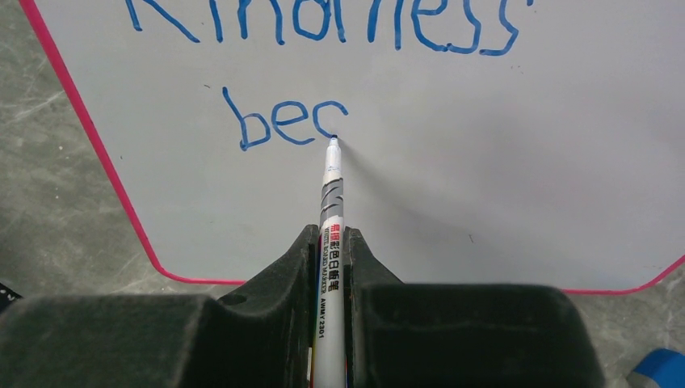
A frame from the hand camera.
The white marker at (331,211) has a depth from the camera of 5.7 inches.
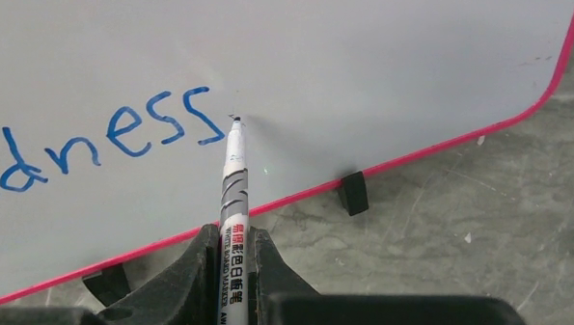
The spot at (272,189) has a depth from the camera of 9.2 inches.
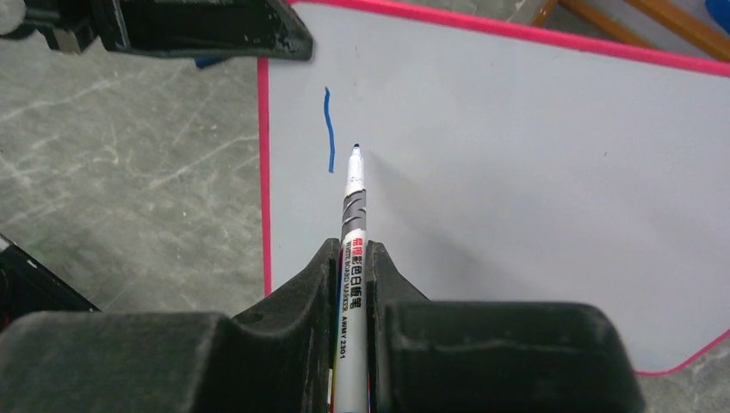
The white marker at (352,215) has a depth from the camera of 6.0 inches.
